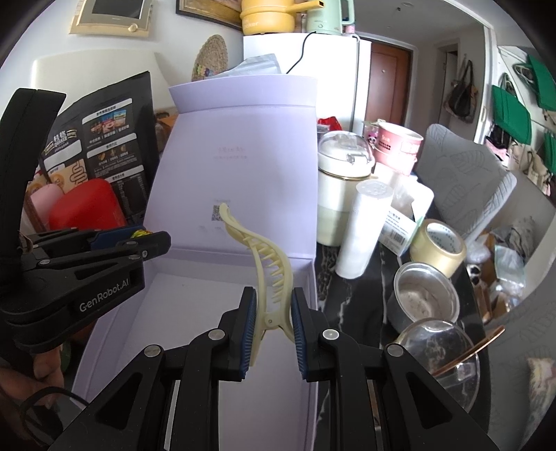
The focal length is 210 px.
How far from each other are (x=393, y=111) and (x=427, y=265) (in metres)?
3.69

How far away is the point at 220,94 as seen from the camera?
261 mm

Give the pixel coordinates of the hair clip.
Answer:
(268, 278)

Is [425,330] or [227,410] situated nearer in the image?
[425,330]

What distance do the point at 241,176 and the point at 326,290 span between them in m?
0.18

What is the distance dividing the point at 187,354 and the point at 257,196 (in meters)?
0.20

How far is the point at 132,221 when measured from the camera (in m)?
0.28

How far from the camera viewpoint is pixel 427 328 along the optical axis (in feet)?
0.36

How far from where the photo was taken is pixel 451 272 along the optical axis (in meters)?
0.26

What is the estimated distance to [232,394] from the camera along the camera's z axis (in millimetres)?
165

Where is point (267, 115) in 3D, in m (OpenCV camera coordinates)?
(-0.008, -0.173, 0.270)

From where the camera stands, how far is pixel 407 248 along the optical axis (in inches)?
12.48

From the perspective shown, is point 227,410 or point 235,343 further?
point 227,410

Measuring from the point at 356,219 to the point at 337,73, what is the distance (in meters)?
0.72

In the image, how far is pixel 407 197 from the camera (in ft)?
0.90

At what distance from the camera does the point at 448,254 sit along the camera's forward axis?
240 mm

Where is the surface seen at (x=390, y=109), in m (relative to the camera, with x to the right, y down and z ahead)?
(1.928, -2.091, 2.671)

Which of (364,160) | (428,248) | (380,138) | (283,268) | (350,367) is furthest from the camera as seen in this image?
(380,138)
